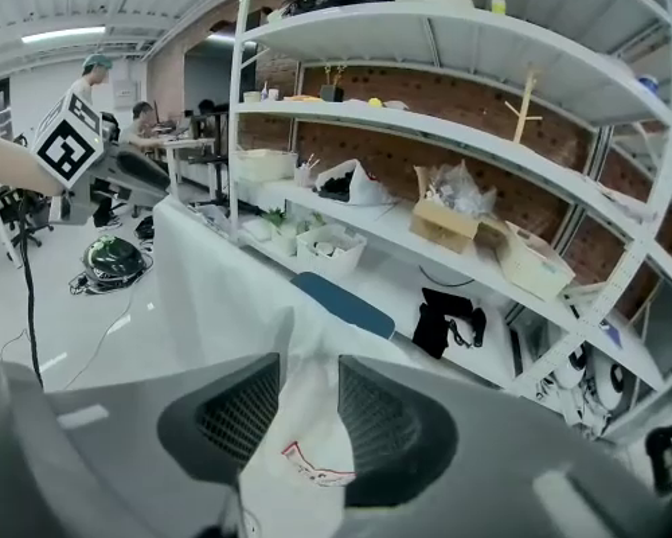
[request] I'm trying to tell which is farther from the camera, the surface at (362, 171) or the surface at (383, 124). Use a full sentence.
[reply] Out of the surface at (362, 171) and the surface at (383, 124), the one further from the camera is the surface at (362, 171).
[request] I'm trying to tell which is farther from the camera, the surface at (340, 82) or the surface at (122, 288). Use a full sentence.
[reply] Out of the surface at (340, 82) and the surface at (122, 288), the one further from the camera is the surface at (340, 82).
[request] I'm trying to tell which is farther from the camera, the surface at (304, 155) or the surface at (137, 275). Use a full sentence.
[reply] Out of the surface at (304, 155) and the surface at (137, 275), the one further from the camera is the surface at (304, 155).
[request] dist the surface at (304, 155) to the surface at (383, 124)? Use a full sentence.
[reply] Taking depth into account, the surface at (304, 155) and the surface at (383, 124) are 95.4 cm apart.
